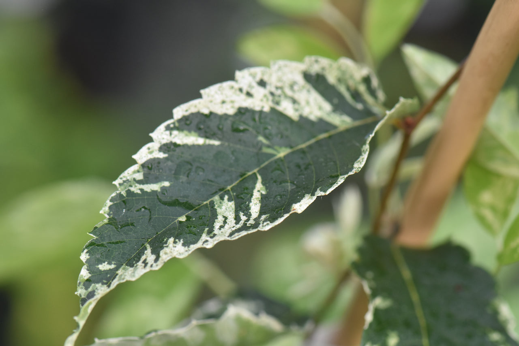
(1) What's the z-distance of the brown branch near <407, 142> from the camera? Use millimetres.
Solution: Its depth is about 114 millimetres.
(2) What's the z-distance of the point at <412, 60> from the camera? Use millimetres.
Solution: Its depth is about 126 millimetres.
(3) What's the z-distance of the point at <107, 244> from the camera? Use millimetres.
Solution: Its depth is about 92 millimetres.
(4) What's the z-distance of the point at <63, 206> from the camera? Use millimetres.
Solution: Its depth is about 164 millimetres.
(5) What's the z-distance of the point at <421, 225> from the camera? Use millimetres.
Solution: Its depth is about 128 millimetres.
